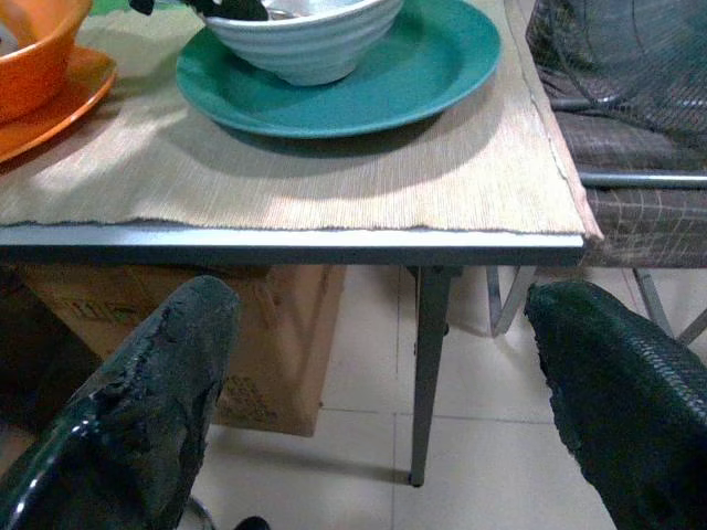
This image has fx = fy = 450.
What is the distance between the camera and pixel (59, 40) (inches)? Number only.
12.0
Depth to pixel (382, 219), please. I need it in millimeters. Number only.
244
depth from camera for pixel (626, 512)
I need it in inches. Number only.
2.7
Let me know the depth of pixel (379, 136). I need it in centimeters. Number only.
29.2
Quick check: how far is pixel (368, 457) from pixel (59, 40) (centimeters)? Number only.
76.1
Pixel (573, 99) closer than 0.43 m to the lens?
no
